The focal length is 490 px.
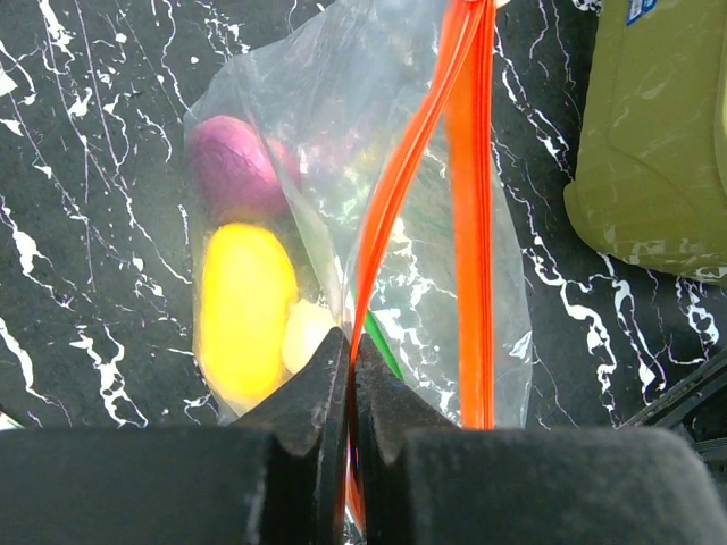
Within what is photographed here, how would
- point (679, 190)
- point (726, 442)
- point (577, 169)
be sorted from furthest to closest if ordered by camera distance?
1. point (726, 442)
2. point (577, 169)
3. point (679, 190)

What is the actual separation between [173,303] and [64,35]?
0.190 m

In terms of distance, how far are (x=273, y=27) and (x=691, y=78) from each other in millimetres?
269

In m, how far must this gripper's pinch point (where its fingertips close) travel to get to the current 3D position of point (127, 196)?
0.245

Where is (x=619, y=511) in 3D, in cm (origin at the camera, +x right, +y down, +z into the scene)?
(1.6, 1.5, 3.0)

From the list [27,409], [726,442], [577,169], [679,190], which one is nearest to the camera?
[679,190]

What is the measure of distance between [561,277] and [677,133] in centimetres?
15.2

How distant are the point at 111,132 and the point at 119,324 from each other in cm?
12.8

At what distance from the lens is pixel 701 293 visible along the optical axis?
0.440m

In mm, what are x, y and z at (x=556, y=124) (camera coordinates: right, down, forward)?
(160, -123, 409)

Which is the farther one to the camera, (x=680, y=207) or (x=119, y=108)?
(x=119, y=108)

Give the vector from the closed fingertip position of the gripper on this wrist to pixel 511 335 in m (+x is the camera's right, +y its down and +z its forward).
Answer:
(0.121, 0.030, 0.241)

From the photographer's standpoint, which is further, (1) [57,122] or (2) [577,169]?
(2) [577,169]

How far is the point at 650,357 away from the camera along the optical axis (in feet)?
1.395

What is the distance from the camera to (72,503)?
0.030 metres

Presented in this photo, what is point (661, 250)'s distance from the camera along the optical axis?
1.098 feet

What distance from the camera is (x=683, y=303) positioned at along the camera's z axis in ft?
1.429

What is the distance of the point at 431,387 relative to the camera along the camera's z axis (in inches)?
14.76

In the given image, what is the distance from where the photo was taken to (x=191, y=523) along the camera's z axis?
30 mm

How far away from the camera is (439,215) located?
376 millimetres

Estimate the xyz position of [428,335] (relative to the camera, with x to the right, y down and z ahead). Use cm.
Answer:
(5.0, 4.8, 37.6)

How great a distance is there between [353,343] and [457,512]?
0.093 metres

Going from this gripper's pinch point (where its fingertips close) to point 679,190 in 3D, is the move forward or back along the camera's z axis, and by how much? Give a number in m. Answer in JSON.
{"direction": "forward", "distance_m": 0.137}

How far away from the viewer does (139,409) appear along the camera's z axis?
323 mm

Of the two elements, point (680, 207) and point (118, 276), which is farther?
point (118, 276)

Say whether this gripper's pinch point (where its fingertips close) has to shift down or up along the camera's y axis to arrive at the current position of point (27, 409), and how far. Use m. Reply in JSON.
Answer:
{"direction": "down", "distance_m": 0.067}

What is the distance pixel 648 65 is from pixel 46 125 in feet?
1.279
